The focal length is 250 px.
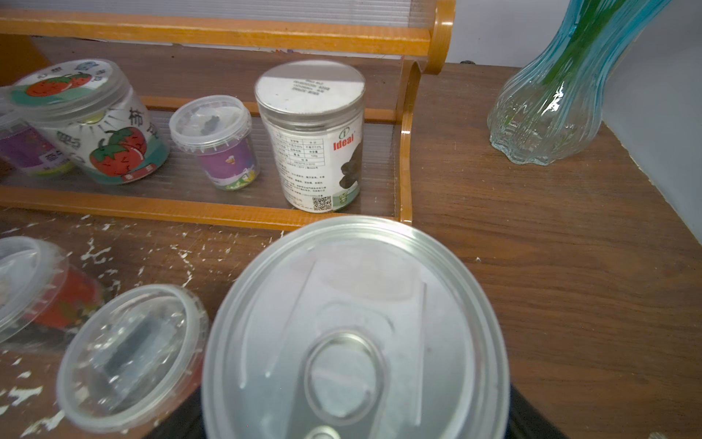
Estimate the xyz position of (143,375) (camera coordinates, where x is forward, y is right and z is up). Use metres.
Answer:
(0.134, -0.114, -0.082)

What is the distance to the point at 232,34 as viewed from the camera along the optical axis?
5.91 inches

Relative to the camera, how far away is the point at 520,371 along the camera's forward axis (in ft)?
0.616

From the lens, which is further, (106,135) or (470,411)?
(106,135)

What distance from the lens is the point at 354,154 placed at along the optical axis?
0.694 feet

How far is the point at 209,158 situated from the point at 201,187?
74 millimetres

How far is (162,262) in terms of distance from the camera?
235 mm

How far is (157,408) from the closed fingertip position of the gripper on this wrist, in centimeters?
11.3

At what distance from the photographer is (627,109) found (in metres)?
0.395

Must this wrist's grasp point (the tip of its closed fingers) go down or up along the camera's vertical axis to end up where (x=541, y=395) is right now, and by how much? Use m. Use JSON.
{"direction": "down", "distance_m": 0.074}

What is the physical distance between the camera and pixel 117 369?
13.5 centimetres

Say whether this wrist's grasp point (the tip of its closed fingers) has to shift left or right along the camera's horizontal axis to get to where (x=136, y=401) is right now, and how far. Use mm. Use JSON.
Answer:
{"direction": "left", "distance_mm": 113}

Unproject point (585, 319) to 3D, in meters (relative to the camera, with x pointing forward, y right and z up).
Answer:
(0.209, 0.199, -0.085)

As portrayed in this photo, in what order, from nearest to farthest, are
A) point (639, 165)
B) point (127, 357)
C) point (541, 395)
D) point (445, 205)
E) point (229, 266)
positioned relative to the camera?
point (127, 357)
point (541, 395)
point (229, 266)
point (445, 205)
point (639, 165)

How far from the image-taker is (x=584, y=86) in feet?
0.815

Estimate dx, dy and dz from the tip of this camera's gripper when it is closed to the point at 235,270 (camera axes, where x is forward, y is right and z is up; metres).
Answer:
(0.136, -0.111, 0.000)

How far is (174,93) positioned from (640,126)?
73.3 centimetres

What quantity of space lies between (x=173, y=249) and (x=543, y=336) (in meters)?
0.341

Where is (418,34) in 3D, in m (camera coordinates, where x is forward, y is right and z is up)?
(0.146, 0.039, 0.099)

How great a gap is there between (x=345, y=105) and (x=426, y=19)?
0.229ft

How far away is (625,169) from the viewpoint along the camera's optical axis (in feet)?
1.026

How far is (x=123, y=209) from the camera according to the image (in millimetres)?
244

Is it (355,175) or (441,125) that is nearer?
(355,175)

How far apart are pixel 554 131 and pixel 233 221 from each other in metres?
0.352

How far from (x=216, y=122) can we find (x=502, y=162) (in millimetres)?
333

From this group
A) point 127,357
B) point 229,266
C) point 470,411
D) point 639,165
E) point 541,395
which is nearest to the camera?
point 470,411

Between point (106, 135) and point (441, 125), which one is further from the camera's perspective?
point (441, 125)
